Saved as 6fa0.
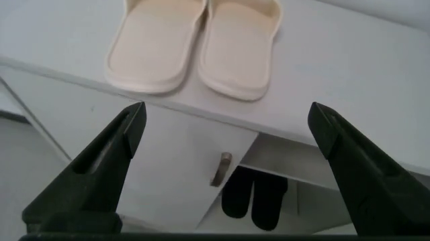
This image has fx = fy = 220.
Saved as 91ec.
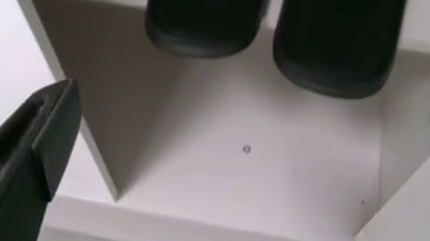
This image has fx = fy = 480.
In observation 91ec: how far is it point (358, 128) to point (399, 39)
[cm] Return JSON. {"result_cm": 21}
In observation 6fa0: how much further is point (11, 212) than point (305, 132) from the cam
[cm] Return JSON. {"result_cm": 54}
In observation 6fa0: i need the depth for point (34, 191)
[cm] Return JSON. {"result_cm": 83}
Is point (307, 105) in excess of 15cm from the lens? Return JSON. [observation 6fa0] {"result": true}
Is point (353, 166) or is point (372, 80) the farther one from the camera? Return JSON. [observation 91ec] {"result": "point (353, 166)"}
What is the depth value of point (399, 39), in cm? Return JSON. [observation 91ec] {"result_cm": 28}
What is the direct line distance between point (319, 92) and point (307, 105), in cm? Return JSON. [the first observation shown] {"result_cm": 4}
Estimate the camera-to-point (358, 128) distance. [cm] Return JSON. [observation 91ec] {"result_cm": 48}
